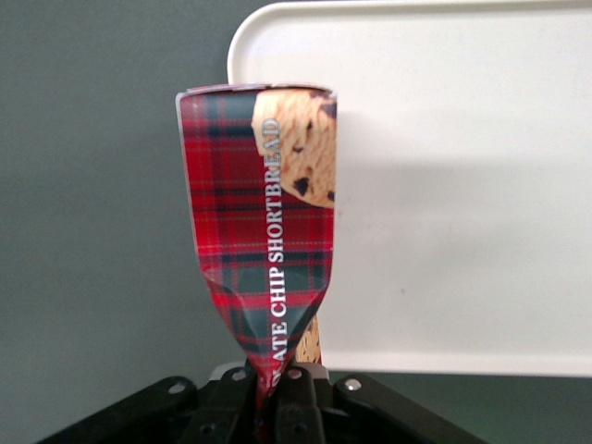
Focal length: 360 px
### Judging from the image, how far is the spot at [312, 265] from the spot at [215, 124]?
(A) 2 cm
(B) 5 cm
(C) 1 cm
(B)

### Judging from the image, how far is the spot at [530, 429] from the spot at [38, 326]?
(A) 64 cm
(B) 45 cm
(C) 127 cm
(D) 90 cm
(B)

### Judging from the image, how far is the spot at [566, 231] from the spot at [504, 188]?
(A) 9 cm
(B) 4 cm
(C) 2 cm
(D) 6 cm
(D)

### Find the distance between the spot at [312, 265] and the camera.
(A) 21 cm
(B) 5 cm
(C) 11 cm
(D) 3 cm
(C)

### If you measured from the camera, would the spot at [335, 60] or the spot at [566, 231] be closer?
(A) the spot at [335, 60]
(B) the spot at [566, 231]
(A)

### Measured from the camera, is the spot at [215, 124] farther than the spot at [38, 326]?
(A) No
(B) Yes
(A)

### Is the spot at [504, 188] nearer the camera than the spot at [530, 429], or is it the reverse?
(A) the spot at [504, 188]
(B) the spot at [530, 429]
(A)

